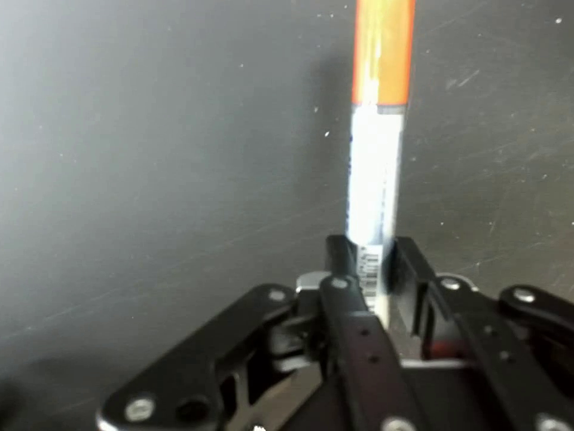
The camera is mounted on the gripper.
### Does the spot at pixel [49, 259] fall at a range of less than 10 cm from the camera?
no

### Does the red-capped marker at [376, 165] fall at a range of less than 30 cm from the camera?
yes

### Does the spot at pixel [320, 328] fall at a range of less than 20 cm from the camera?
yes

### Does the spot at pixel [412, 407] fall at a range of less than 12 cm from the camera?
yes

